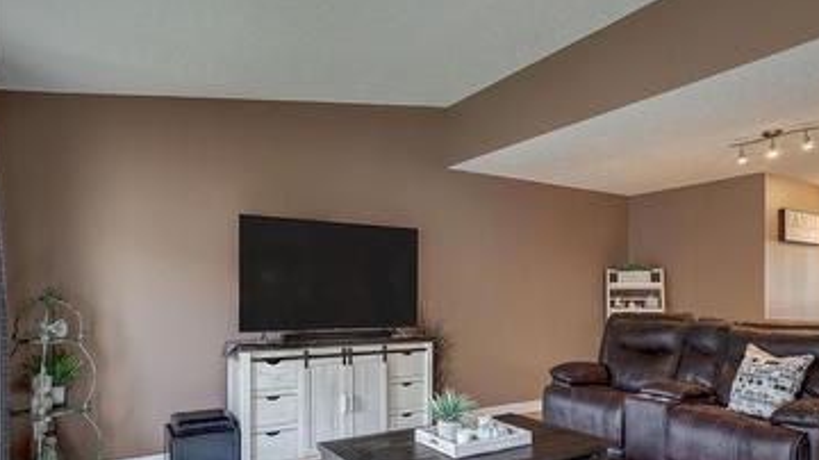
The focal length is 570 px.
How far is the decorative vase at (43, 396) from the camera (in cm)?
334.0
